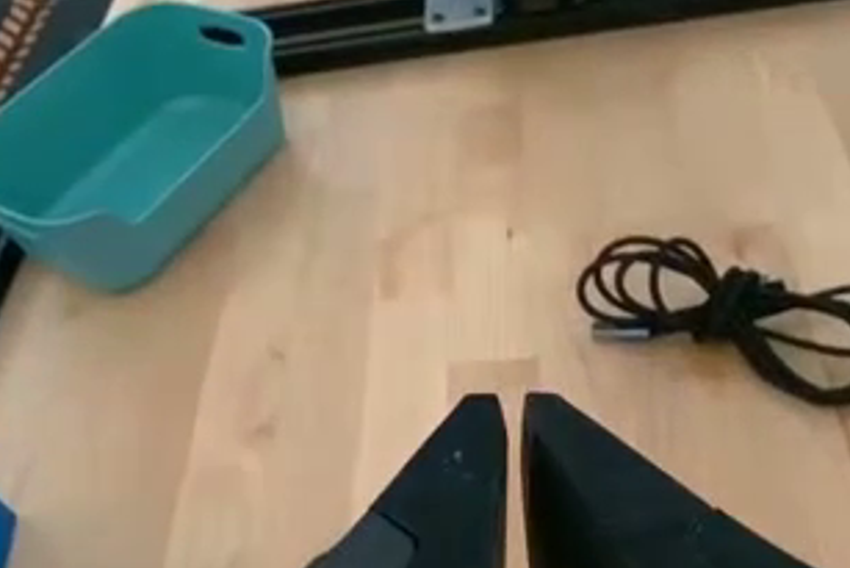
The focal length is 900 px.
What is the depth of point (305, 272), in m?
0.548
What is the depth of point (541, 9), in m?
0.644
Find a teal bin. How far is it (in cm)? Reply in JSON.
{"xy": [120, 148], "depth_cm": 65.7}
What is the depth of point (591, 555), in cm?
7.5
